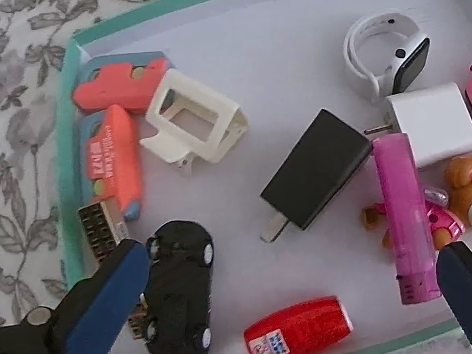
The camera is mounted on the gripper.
Query: Reading the image line by line, starting at the top like a page of text, which of the pink tube at pixel <403, 212> or the white charger at pixel <434, 121> comes earlier?
[A] the white charger
[B] the pink tube
Result: A
Query: If someone pokes the right side of the red bottle at pixel <298, 325> from the camera's perspective, does it slide farther or closer with respect to the white charger at pixel <434, 121>?
[A] farther
[B] closer
Result: A
Query: Which direction, right or left, would the red bottle at pixel <298, 325> need to go to end up on the other side of the white charger at pixel <434, 121> as seen by the camera?
[A] right
[B] left
Result: A
Query: Which side edge, right or left, would the pink tube at pixel <403, 212> leave the frame through if it took the longest horizontal path out?
[A] left
[B] right
Result: A
Query: Is a small rightward camera yaw a good way to centre the pink tube at pixel <403, 212>?
[A] yes
[B] no
Result: A
